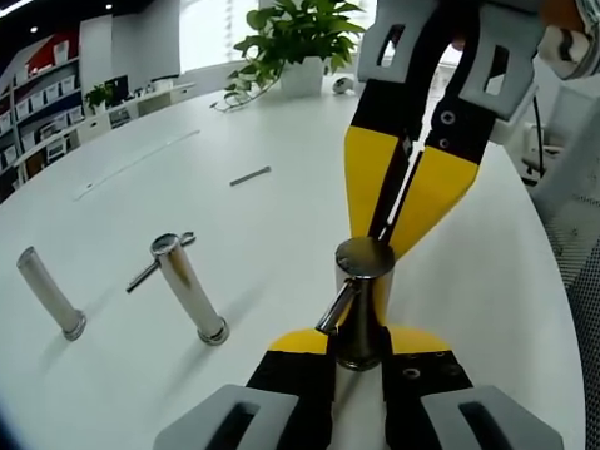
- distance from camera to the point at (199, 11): 262.8 centimetres
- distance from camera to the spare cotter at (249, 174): 28.5 centimetres
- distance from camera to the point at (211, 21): 263.9 centimetres
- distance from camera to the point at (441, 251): 16.6 centimetres
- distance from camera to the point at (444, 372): 6.2 centimetres
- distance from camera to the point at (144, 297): 15.4 centimetres
